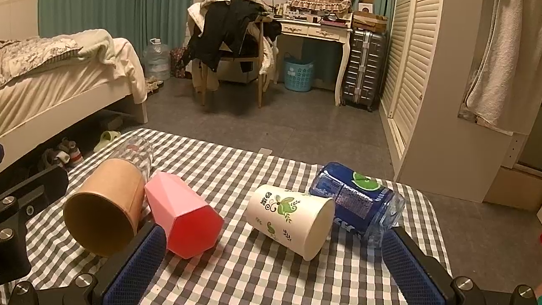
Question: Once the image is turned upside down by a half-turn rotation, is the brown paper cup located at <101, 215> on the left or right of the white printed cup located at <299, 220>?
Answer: Right

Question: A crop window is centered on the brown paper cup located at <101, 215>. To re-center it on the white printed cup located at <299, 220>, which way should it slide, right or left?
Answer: Right

